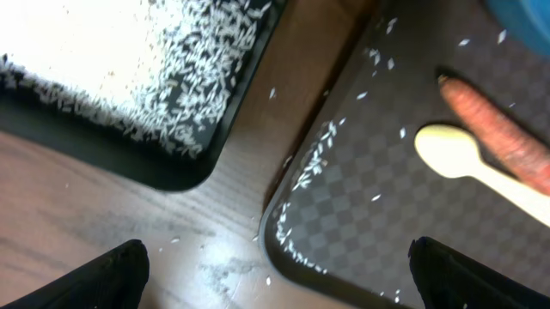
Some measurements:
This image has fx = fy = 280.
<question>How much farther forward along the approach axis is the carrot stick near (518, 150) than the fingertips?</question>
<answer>roughly 10.0 centimeters</answer>
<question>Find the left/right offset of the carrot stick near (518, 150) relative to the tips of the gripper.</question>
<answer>right by 16.5 centimeters</answer>
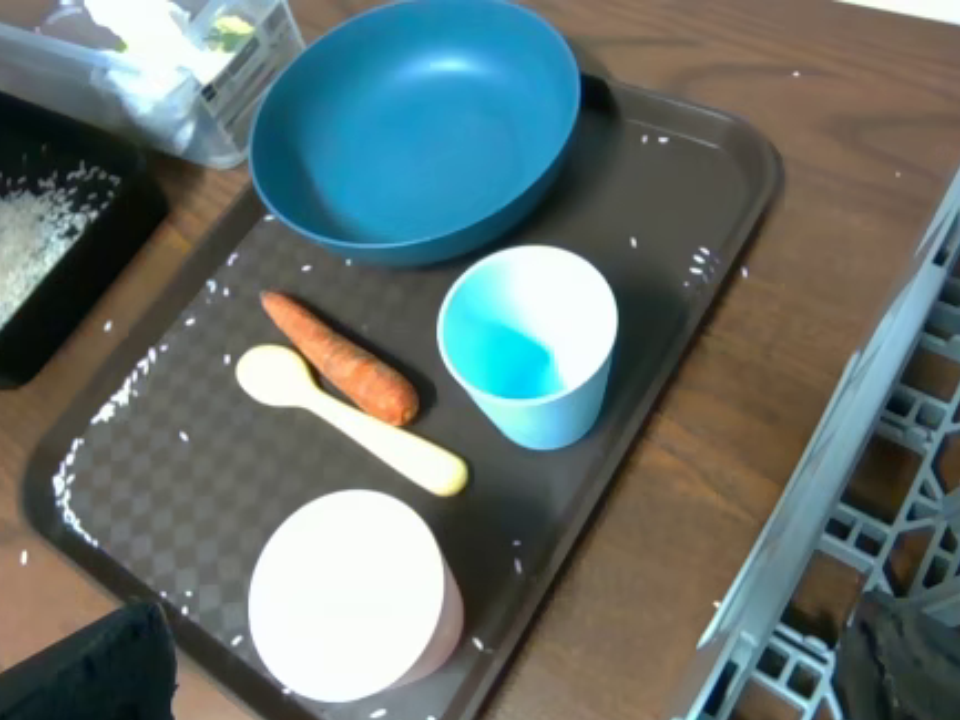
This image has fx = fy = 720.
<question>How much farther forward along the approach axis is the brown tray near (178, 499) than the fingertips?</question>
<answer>roughly 26.0 centimeters</answer>
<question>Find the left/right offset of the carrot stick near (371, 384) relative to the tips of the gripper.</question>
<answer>left by 6.5 centimeters</answer>
